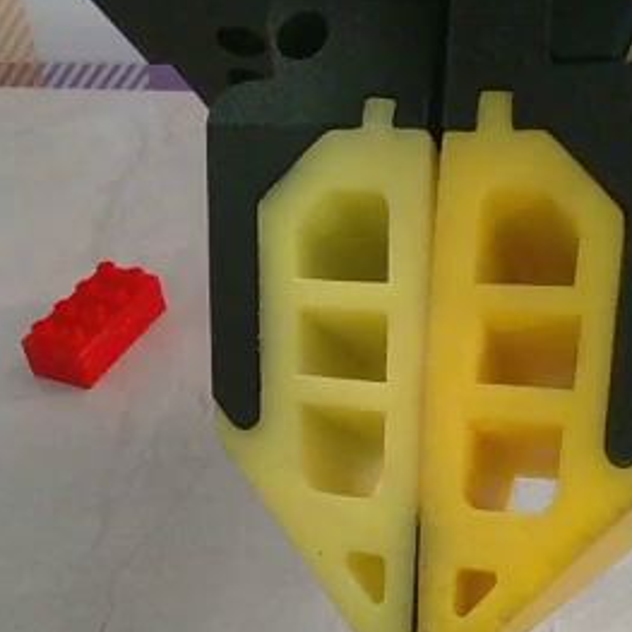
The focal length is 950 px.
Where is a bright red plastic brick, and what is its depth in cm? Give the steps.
Position in the image: (73, 344)
Opposite edges: (43, 375), (147, 272)
Size in the image = √((147 − 43)² + (375 − 272)²) = 146 px
Physical size ≈ 6.7 cm
Depth = focal length × physical size / size in the image = 950 × 6.7 / 146 = 43.6 cm
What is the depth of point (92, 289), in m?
0.431
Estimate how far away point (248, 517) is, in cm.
35.3
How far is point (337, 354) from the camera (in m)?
0.110
